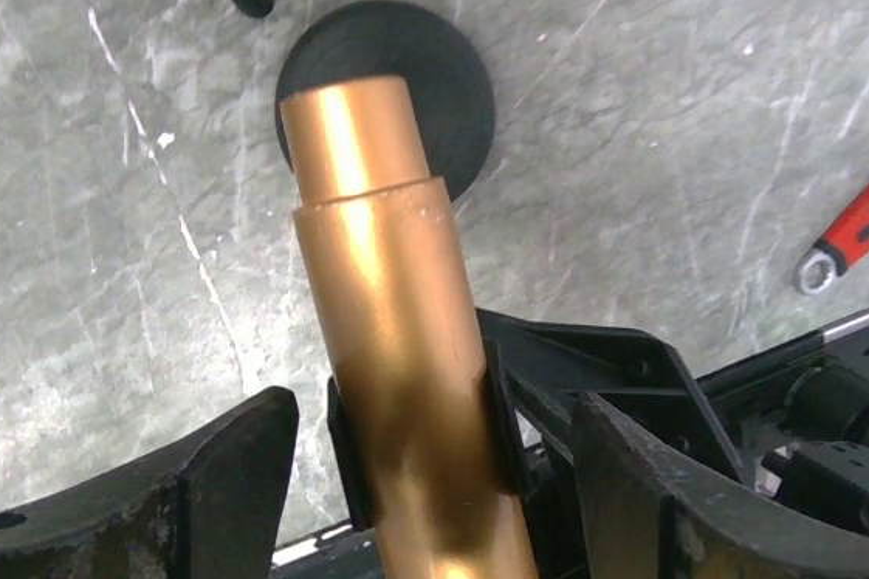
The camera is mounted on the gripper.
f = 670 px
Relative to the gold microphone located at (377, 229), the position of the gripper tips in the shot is lower.
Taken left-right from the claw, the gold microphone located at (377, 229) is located 0.9 cm left.
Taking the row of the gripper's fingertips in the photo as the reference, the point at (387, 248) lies above it.
